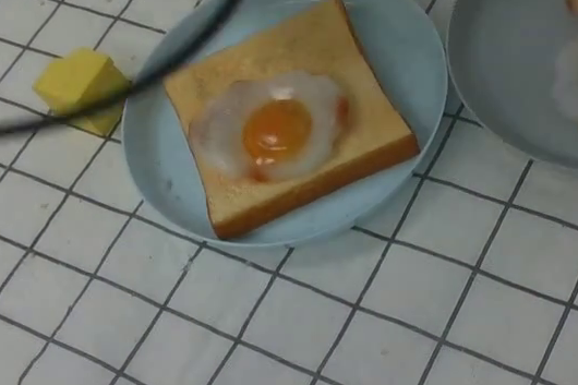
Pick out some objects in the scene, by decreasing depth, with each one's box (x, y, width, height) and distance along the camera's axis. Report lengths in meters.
yellow cube: [34, 48, 95, 88]; 0.571 m
fried egg: [189, 71, 160, 110]; 0.528 m

